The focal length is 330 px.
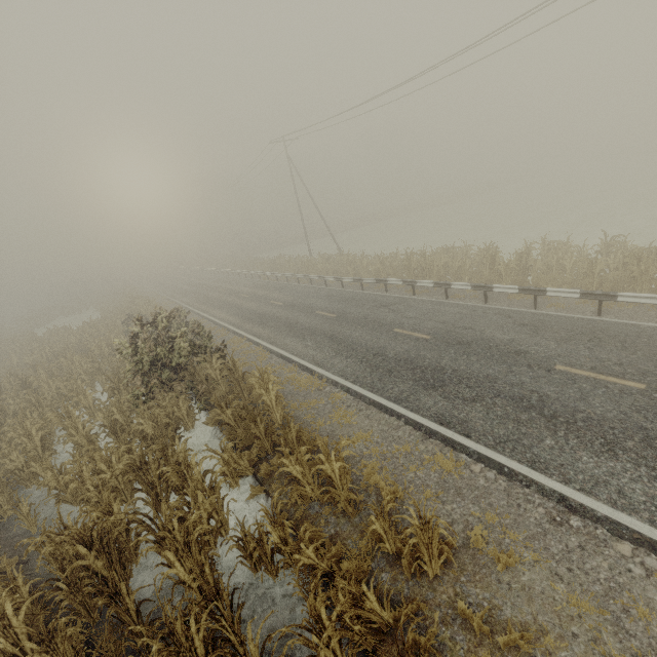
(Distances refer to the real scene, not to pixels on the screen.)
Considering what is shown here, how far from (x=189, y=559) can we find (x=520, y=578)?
511 centimetres

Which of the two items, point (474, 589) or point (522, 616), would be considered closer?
point (522, 616)

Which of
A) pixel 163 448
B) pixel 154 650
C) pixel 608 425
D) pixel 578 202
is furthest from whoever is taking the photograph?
pixel 578 202

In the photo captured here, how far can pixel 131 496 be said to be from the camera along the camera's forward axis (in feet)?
27.5

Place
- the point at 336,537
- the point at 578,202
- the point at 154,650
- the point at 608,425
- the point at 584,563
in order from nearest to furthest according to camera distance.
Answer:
the point at 154,650
the point at 584,563
the point at 336,537
the point at 608,425
the point at 578,202

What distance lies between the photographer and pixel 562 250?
1530cm

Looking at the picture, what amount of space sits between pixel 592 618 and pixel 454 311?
10.7 meters

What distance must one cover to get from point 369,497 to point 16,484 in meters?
10.8

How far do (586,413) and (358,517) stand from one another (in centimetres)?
533

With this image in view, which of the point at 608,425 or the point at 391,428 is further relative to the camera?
the point at 391,428

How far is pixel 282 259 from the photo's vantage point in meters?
32.6

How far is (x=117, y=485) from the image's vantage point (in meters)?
7.89

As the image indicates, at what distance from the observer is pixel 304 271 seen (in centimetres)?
2827

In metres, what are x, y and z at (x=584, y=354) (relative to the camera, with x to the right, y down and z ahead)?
(6.95, 0.71, 8.91)

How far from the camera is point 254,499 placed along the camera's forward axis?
25.5 feet

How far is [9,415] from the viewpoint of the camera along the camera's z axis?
1297 cm

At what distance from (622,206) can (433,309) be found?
26.5 meters

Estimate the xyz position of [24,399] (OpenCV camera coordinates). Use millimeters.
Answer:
(-12581, 2949, 13578)

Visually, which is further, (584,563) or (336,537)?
(336,537)

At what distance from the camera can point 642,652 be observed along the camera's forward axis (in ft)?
12.7

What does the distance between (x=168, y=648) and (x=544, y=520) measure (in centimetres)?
577
